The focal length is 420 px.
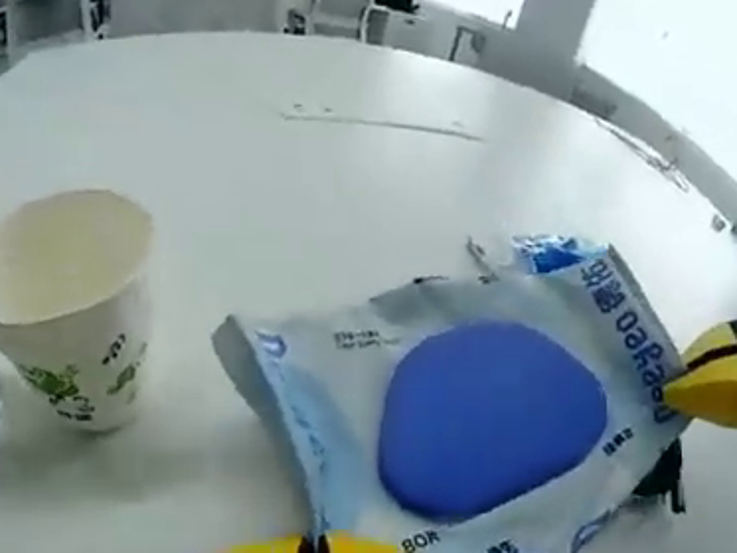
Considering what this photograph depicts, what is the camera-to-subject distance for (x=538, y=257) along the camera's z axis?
272mm

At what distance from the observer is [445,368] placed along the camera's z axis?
0.161m

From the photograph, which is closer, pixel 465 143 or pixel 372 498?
pixel 372 498

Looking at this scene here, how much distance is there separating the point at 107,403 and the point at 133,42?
2.835 ft

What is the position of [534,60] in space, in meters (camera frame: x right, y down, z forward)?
(0.749, -0.981, 1.572)

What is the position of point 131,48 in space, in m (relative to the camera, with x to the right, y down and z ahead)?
(-0.430, -0.473, 0.631)

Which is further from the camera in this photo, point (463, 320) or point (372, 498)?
point (463, 320)

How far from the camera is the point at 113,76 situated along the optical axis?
18.91 inches

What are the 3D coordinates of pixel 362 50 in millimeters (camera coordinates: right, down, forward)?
(3, -538, 885)

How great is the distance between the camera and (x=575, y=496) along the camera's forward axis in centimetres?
14.5

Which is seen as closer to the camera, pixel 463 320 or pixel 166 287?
pixel 463 320

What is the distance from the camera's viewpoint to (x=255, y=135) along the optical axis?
37.9cm

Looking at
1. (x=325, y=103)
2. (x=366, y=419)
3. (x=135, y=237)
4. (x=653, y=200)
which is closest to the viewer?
(x=135, y=237)

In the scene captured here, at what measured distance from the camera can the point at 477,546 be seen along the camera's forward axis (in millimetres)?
123

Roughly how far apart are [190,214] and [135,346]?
0.158 meters

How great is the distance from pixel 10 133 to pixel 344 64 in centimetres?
56.7

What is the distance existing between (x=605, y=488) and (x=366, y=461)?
0.115 metres

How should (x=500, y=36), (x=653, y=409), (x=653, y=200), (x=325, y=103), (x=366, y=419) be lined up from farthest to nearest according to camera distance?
(x=500, y=36)
(x=653, y=200)
(x=325, y=103)
(x=653, y=409)
(x=366, y=419)

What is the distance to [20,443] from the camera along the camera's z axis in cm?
12.1

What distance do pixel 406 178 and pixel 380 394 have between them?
0.265 meters

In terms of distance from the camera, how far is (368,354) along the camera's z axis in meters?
0.159

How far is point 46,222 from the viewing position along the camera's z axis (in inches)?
4.78

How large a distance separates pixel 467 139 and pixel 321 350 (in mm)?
463
